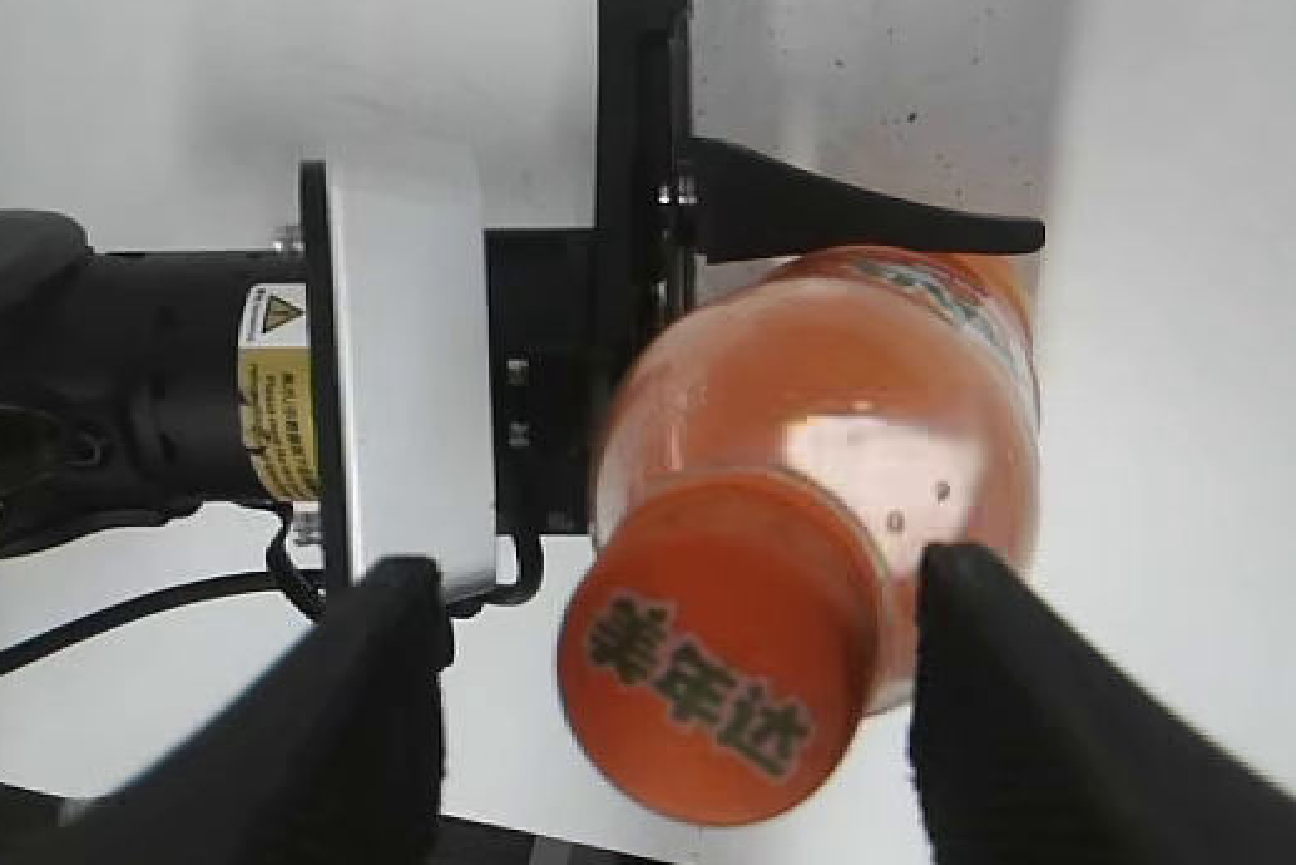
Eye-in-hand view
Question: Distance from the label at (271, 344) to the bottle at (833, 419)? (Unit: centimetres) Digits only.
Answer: 13.8

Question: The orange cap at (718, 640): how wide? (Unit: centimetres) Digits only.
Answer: 2.6

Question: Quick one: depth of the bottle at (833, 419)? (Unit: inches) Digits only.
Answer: 4.9

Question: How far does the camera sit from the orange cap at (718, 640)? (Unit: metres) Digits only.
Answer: 0.102

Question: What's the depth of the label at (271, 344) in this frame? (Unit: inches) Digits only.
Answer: 8.9

